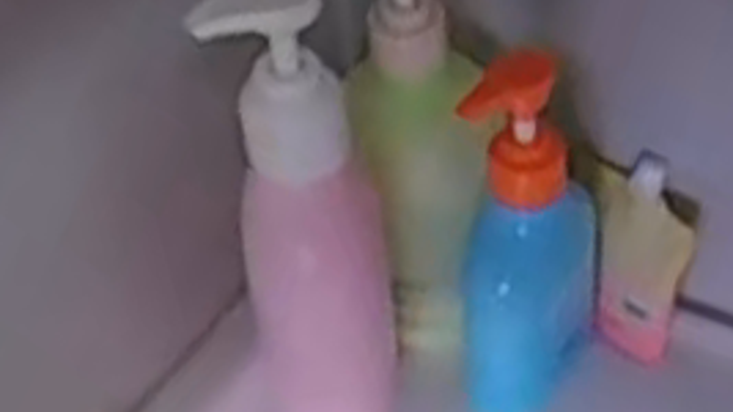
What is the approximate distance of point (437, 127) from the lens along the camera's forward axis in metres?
0.668

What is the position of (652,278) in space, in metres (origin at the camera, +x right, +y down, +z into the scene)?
(0.122, 0.031, 0.700)

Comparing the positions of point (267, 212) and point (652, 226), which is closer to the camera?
point (267, 212)

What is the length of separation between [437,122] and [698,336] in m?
0.162

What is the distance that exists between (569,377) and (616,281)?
0.054 metres

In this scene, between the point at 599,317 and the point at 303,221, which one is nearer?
the point at 303,221

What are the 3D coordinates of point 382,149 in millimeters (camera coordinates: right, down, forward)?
(7, -23, 672)

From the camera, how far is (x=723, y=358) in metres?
0.718

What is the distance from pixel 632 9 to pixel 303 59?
0.563 ft

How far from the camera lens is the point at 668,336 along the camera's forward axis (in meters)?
0.720

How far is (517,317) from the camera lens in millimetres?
669

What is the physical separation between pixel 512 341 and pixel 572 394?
39mm

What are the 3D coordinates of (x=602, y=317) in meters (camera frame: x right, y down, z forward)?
(0.104, 0.049, 0.723)

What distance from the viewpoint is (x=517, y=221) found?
2.140ft

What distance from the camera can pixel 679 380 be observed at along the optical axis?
69.7 cm

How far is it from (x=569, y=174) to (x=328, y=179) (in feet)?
0.354

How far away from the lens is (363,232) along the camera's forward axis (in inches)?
25.81

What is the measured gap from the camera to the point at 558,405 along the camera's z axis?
2.254 ft

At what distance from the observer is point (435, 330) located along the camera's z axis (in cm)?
72.4

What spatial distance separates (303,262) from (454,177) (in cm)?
7.7
